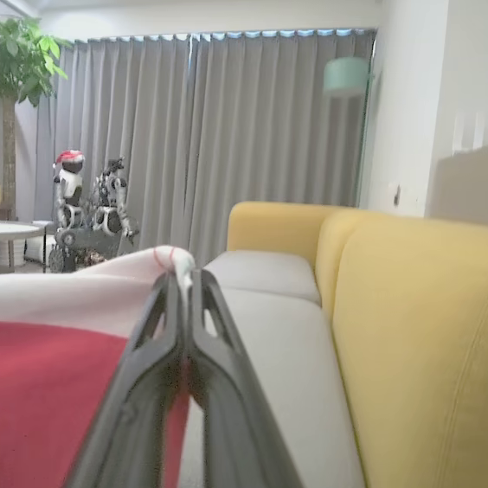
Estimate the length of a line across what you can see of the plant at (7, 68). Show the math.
Real size ~ 61.7 cm
Opposite edges: (6, 99), (10, 17)
Apparent size = sqrt((10 - 6)**2 + (99 - 17)**2) = 82 px
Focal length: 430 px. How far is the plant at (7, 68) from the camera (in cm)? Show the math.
Distance = focal length * real size / apparent size = 430 * 61.7 / 82 = 323.5 cm
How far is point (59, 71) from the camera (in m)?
3.66
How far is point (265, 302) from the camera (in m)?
1.43
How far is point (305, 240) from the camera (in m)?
2.75
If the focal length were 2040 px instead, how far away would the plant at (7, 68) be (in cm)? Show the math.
Distance = focal length * real size / apparent size = 2040 * 61.7 / 82 = 1535.0 cm
